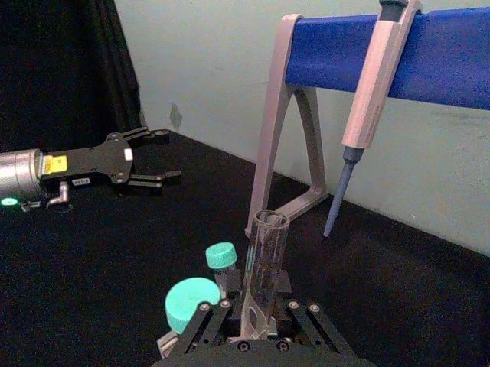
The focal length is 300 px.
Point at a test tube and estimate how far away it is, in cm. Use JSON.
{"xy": [261, 267], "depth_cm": 13.5}
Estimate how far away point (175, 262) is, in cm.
38.5
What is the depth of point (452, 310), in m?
0.299
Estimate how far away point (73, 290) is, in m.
0.354
